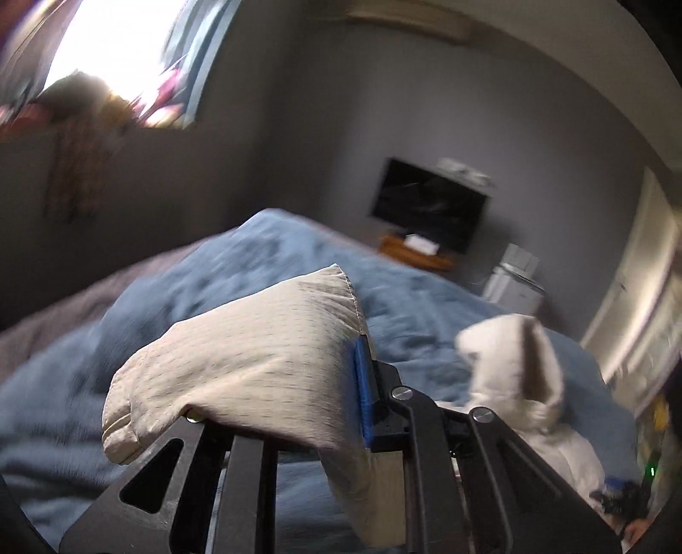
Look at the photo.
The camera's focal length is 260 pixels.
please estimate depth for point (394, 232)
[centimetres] 177.5cm
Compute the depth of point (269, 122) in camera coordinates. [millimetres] 1754mm
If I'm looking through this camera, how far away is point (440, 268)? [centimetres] 150.6cm
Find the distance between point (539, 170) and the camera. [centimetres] 140.0cm
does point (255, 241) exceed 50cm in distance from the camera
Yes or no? yes
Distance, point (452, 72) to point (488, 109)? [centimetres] 38.5cm
